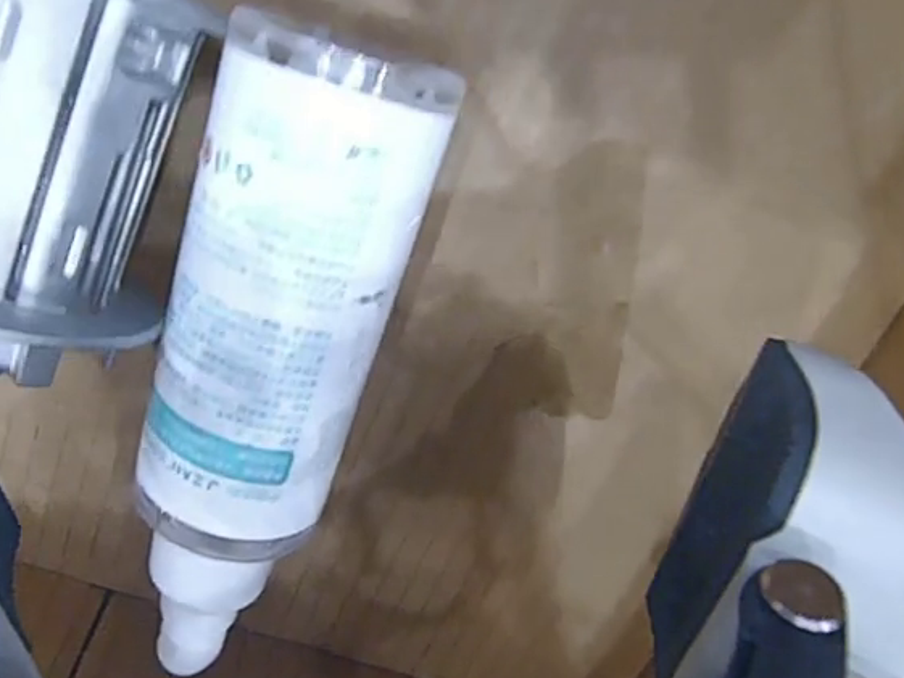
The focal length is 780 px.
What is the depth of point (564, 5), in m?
0.142
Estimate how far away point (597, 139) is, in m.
0.152
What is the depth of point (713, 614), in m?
0.080
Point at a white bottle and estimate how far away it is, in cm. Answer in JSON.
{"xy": [326, 139], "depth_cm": 11.3}
